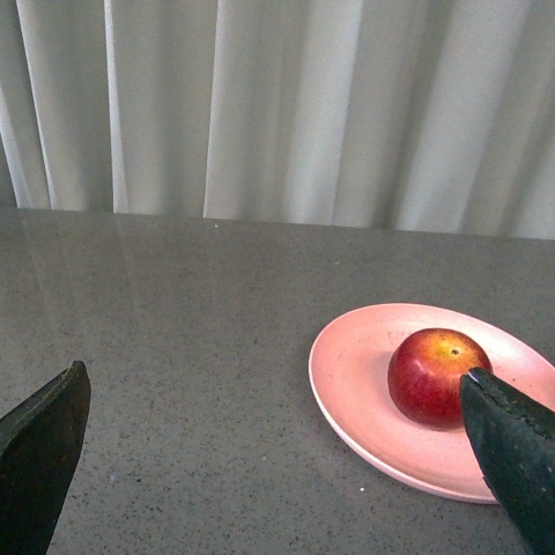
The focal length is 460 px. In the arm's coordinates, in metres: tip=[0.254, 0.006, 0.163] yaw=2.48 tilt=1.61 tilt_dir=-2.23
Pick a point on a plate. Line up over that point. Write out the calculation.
Plate: at (348, 396)
Where the gripper would land: below the image
Offset right in the image ≈ 0.105 m
Offset up in the image ≈ 0.240 m
Image right, in the arm's axes = (cos(yaw), sin(yaw)) = (cos(2.48), sin(2.48)) = (-0.789, 0.614)
Image up, in the arm's axes = (-sin(yaw), cos(yaw)) = (-0.614, -0.789)
Move = offset right · image right + offset up · image up = 0.105 · (-0.789, 0.614) + 0.240 · (-0.614, -0.789) = (-0.230, -0.125) m
New position = tip + move = (0.254, 0.006) + (-0.230, -0.125) = (0.024, -0.119) m
Distance to move = √((-0.230)² + (-0.125)²) = 0.262 m
Lined up before moving (within 0.02 m)? 0.262 ≥ 0.02, so no
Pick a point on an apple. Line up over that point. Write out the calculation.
Apple: at (428, 364)
Where the gripper would land: below the image
Offset right in the image ≈ 0.150 m
Offset up in the image ≈ 0.206 m
Image right, in the arm's axes = (cos(yaw), sin(yaw)) = (cos(2.48), sin(2.48)) = (-0.789, 0.614)
Image up, in the arm's axes = (-sin(yaw), cos(yaw)) = (-0.614, -0.789)
Move = offset right · image right + offset up · image up = 0.150 · (-0.789, 0.614) + 0.206 · (-0.614, -0.789) = (-0.245, -0.070) m
New position = tip + move = (0.254, 0.006) + (-0.245, -0.070) = (0.009, -0.064) m
Distance to move = √((-0.245)² + (-0.070)²) = 0.255 m
Lined up before moving (within 0.02 m)? 0.255 ≥ 0.02, so no
